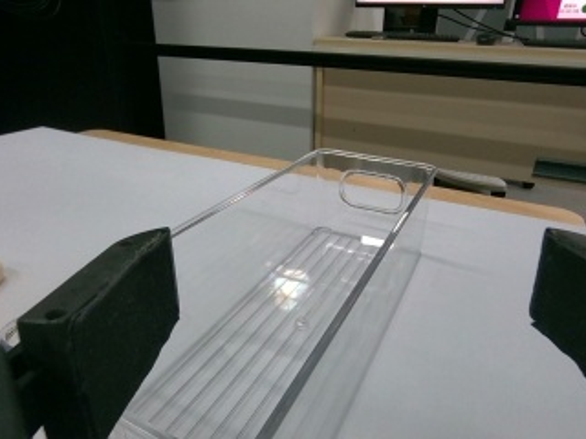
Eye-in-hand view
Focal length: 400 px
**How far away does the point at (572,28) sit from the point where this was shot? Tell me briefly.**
The camera is 141.2 cm from the point at (572,28).

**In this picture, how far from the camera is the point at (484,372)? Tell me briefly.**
That's 20.4 cm.

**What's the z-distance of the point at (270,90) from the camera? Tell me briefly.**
Looks like 158.6 cm.

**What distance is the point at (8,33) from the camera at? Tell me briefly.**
About 133.2 cm from the camera.

